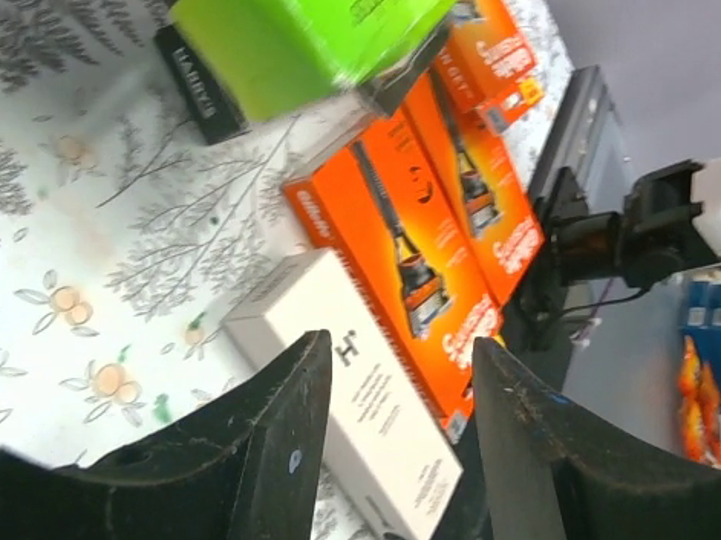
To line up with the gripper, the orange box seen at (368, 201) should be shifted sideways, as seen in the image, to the right.
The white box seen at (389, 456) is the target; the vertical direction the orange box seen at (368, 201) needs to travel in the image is down.
